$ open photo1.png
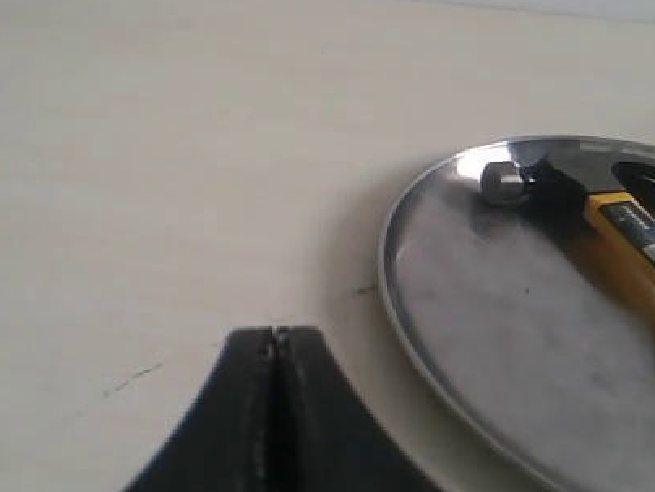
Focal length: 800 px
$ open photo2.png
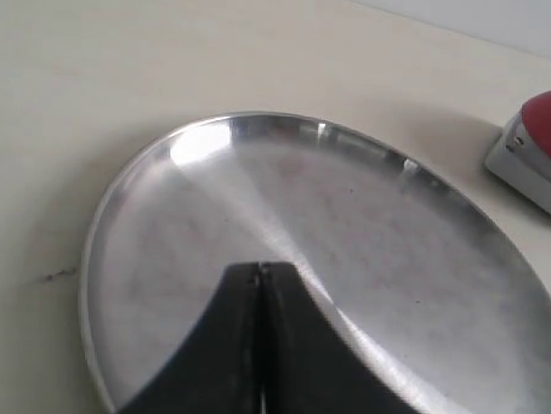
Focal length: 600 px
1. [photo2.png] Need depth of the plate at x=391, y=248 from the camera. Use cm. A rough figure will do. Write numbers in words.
thirty-six centimetres
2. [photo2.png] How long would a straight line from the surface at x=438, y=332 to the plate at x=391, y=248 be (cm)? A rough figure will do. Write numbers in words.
five centimetres
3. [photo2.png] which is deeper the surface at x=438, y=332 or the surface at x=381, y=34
the surface at x=381, y=34
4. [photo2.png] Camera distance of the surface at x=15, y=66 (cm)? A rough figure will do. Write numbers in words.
thirty-five centimetres
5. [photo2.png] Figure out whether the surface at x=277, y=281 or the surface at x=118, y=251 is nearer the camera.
the surface at x=277, y=281
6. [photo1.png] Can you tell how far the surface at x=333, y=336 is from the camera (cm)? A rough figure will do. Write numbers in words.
thirty-six centimetres
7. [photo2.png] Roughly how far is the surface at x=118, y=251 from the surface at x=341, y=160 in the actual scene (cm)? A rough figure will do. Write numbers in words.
sixteen centimetres
